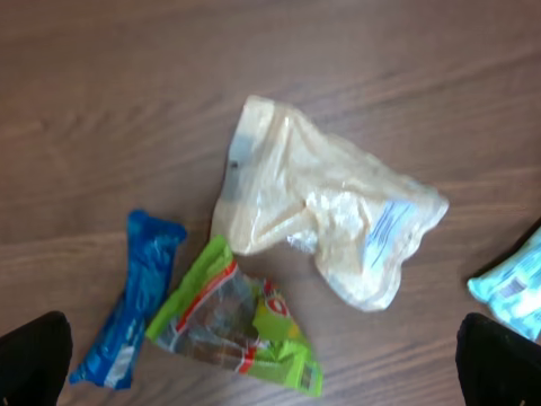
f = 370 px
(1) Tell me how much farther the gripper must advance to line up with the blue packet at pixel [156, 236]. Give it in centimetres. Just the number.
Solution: 22.4
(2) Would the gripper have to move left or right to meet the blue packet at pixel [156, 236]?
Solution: left
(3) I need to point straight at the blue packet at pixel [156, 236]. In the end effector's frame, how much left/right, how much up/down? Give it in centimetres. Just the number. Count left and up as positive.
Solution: +9.6, -10.5
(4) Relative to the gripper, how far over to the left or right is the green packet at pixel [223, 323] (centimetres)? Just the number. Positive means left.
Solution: +3.0
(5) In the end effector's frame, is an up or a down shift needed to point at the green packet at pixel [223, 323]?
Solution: down
